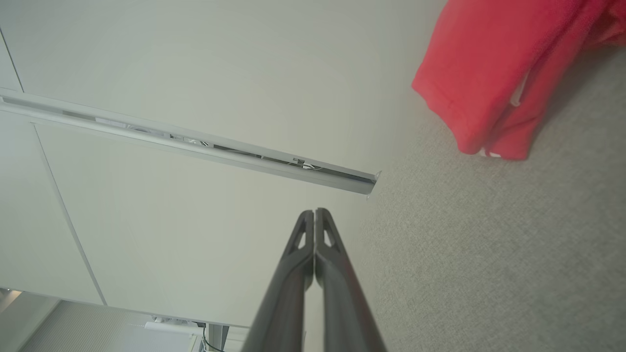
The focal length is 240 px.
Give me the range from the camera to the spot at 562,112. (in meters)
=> approximately 0.136 m
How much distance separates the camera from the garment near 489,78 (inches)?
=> approximately 6.0 in
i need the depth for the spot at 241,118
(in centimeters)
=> approximately 63.9 cm
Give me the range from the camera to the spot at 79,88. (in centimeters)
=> approximately 58.6 cm
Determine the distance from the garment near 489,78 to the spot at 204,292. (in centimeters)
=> approximately 122.8 cm
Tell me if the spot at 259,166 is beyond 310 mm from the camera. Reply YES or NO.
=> YES
